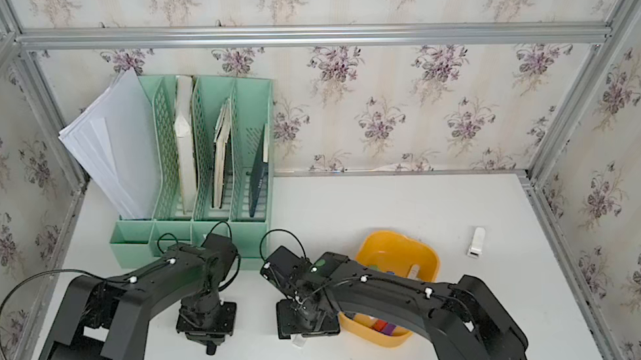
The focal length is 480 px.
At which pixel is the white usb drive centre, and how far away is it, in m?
(285, 353), 0.924 m
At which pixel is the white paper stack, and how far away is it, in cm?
(117, 140), 96.5 cm
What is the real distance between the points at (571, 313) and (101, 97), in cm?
106.1
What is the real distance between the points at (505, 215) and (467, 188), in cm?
12.7
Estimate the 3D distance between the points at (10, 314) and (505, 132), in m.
1.197
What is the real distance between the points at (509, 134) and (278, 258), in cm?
75.8
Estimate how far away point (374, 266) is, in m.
1.037
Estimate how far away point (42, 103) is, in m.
1.055
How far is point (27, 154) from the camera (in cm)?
104.3
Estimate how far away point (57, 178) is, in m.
1.174
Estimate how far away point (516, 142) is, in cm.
121.9
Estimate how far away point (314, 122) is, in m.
1.167
